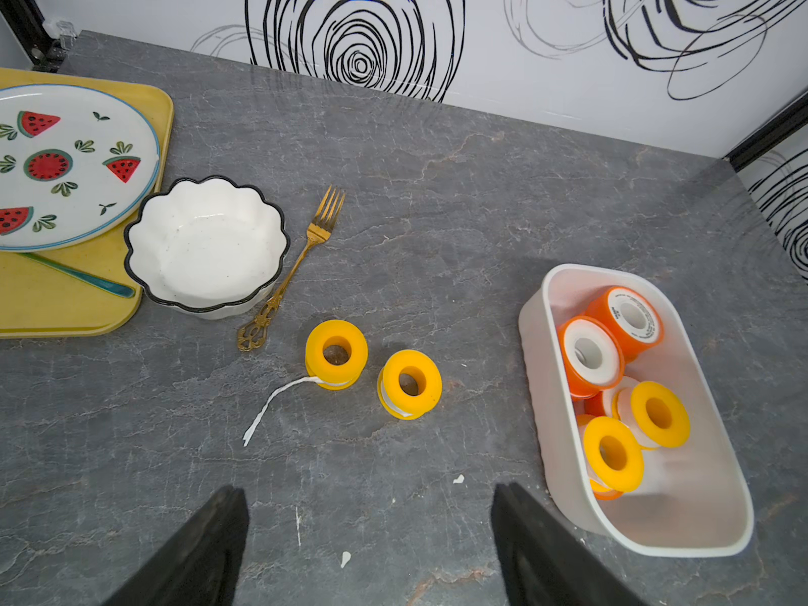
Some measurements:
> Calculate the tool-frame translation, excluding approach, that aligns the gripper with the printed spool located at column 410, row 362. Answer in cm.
Move the gripper 4.0 centimetres right and 10.3 centimetres down.
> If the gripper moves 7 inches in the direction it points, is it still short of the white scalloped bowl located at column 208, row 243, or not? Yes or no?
Yes
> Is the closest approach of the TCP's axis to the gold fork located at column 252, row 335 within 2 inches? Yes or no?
No
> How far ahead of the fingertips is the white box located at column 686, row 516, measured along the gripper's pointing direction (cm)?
Roughly 13.8 centimetres ahead of the tips.
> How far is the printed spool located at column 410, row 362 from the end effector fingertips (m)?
Approximately 0.231 metres.
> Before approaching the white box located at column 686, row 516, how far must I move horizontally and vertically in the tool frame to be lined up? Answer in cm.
The alignment correction needed for the white box located at column 686, row 516 in the tool frame is 30.0 centimetres right and 22.2 centimetres down.
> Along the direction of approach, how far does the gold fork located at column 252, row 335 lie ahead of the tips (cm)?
Around 21.6 centimetres forward.
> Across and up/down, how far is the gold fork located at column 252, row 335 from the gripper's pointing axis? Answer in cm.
To line the gripper up with the gold fork located at column 252, row 335 in its own frame, it should move 11.1 centimetres left and 8.2 centimetres down.
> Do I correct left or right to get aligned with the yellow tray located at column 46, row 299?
Pretty sure it's left.
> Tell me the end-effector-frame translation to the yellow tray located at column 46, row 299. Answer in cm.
Measured from the fingertips in the gripper's frame, the yellow tray located at column 46, row 299 lies 28.7 centimetres left, 4.4 centimetres down and 21.0 centimetres forward.
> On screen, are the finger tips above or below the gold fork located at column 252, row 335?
In the picture, the finger tips are below the gold fork located at column 252, row 335.
